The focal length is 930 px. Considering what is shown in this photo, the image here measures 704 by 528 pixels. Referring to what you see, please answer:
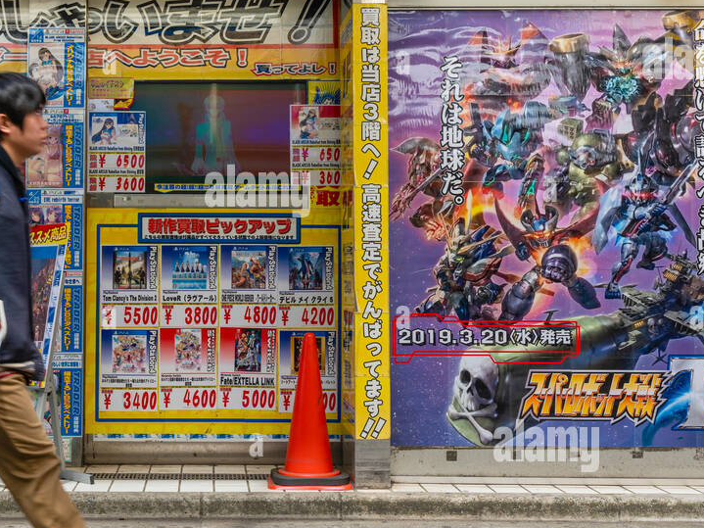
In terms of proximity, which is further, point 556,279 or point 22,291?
point 556,279

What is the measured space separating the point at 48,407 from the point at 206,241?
1.80 m

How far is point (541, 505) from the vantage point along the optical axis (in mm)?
6491

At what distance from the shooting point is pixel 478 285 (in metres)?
7.46

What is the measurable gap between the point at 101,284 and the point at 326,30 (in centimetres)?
280

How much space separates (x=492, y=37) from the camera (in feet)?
24.7

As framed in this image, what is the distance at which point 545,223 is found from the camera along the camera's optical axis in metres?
7.55

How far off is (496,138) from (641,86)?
1224 mm

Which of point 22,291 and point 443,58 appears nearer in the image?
point 22,291

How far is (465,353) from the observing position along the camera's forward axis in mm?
7418

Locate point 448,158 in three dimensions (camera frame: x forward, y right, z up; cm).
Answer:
(745, 76, 83)

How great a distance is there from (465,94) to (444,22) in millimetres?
606

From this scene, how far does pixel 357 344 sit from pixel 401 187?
133 cm

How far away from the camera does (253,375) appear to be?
759cm

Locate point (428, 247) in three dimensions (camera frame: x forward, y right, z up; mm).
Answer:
(7421, 590, 133)

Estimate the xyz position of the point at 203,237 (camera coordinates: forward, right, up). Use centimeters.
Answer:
(757, -122, 22)

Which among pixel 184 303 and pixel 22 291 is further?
pixel 184 303

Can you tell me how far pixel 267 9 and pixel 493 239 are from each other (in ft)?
8.64

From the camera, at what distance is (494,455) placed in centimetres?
735

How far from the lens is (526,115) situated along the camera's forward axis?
7545 mm

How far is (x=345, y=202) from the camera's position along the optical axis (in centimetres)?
755
